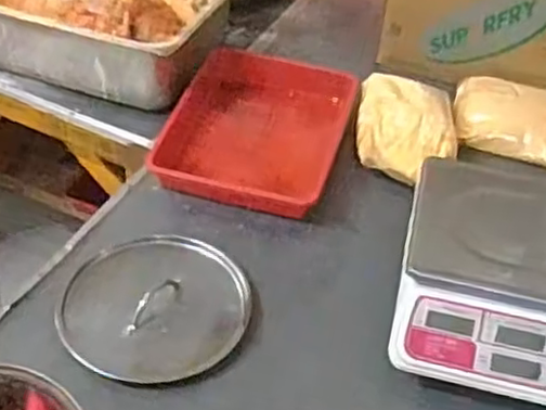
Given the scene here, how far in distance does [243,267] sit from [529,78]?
0.602 meters

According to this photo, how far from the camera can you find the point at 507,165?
123.9 cm

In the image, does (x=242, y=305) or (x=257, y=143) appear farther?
(x=257, y=143)

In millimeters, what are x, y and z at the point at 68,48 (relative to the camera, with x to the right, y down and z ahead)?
(-346, -264, 1222)

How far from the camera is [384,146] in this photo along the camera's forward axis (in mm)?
1162

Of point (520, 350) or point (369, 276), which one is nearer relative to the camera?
point (520, 350)

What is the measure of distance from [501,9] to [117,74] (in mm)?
634

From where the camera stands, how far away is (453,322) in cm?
86.3

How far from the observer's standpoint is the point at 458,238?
0.917 metres

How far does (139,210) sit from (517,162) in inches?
24.88

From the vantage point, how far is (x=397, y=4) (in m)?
1.291

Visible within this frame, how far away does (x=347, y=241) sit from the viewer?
39.84 inches

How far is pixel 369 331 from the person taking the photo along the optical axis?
896mm

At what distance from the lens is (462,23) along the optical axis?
4.143ft

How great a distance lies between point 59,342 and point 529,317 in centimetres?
56.6

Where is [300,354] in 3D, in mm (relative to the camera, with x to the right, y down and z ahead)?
(34, 183, 883)

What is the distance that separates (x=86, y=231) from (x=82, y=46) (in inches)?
14.01

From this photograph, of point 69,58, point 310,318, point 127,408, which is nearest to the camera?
point 127,408

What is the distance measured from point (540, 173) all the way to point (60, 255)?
794mm

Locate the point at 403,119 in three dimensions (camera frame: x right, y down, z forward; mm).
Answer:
(204, -132, 1174)

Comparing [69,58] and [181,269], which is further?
[69,58]

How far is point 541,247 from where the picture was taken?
0.902 metres

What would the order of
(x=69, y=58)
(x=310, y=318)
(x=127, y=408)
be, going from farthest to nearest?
(x=69, y=58) > (x=310, y=318) > (x=127, y=408)
